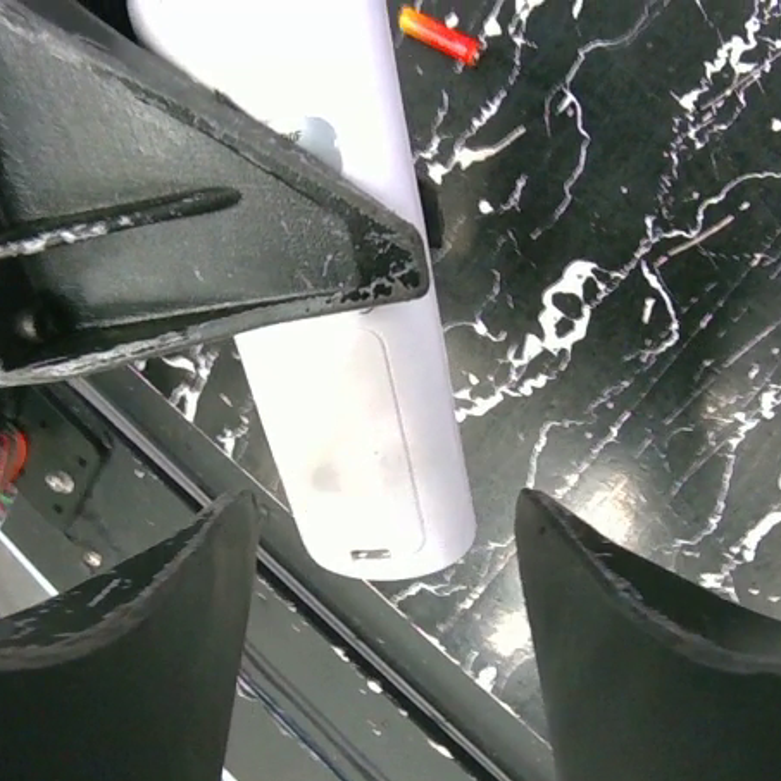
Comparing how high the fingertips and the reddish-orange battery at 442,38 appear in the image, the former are lower.
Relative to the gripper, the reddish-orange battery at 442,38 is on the right.
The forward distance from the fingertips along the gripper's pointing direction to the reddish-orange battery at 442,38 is 0.260 m.
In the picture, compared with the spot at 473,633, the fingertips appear higher.
